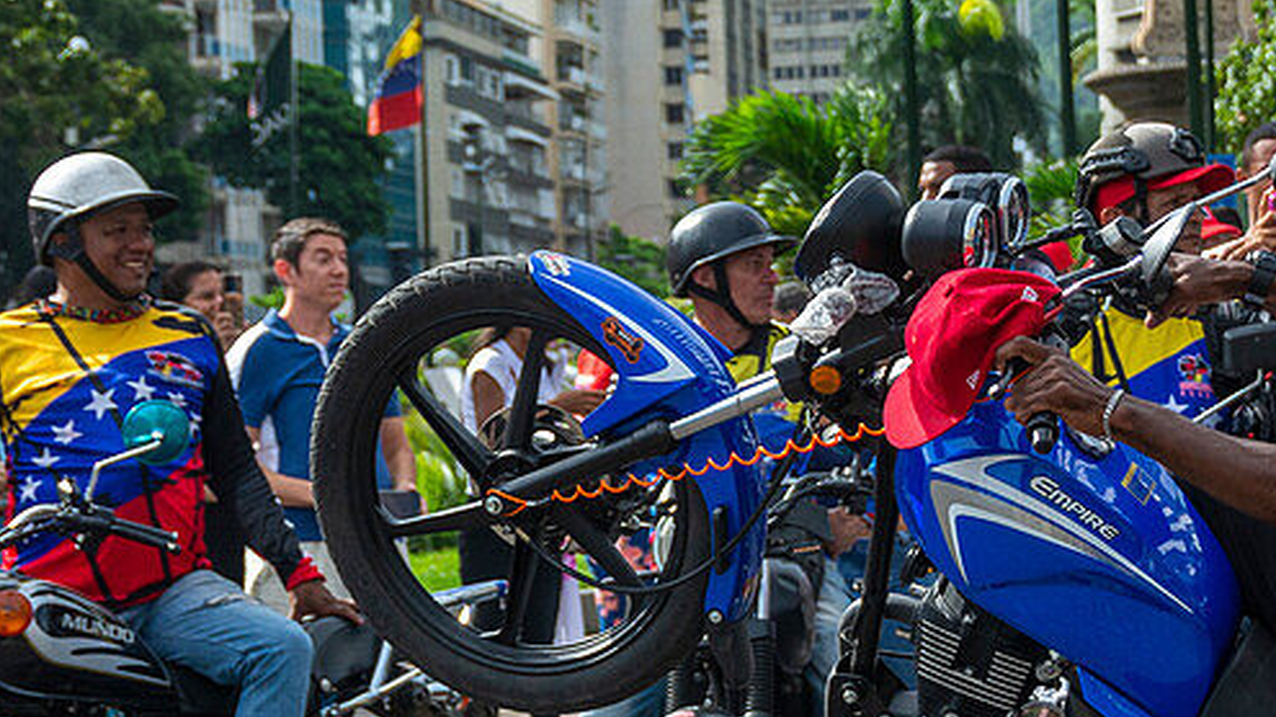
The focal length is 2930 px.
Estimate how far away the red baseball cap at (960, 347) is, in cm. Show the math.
Edges: (1039, 276), (890, 444)
Physical size: about 31.9 cm
Size in the image = sqrt((1039 - 890)^2 + (444 - 276)^2) = 225 px
Depth = focal length * physical size / size in the image = 2930 * 31.9 / 225 = 415.4 cm
